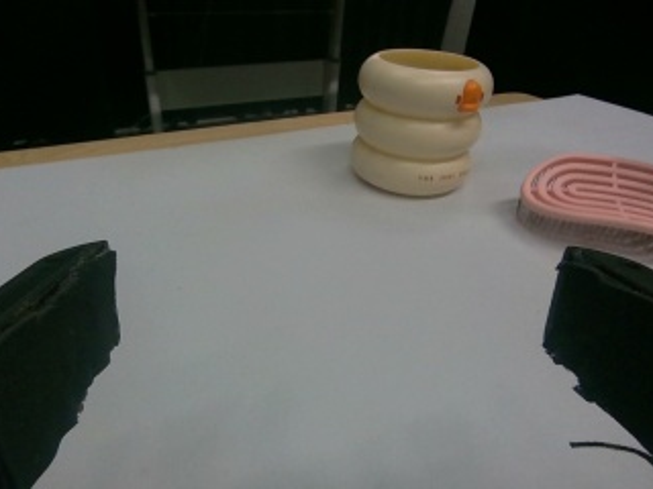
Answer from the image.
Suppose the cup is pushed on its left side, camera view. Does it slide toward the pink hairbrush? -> yes
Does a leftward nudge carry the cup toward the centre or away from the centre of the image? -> toward the centre
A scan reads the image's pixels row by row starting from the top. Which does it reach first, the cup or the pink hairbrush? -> the cup
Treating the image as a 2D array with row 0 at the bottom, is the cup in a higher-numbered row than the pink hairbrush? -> yes
